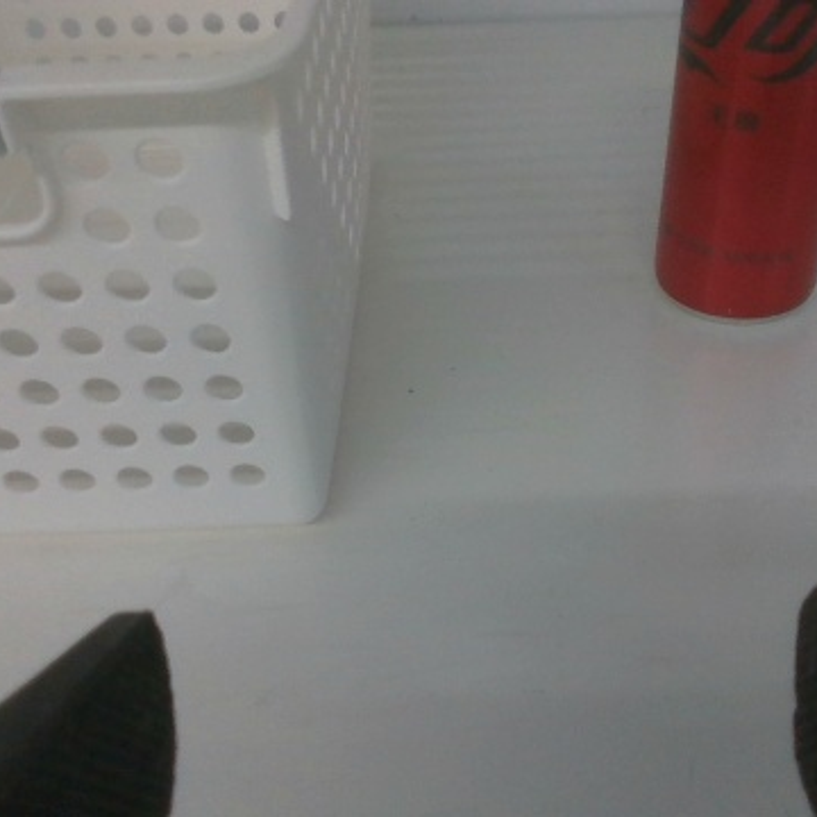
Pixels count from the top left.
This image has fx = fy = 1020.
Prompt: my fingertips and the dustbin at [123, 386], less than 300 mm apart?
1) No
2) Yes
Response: 2) Yes

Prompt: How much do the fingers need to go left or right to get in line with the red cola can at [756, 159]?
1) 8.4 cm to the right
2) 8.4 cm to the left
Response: 1) 8.4 cm to the right

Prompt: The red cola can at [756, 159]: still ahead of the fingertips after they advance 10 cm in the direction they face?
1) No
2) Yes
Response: 2) Yes

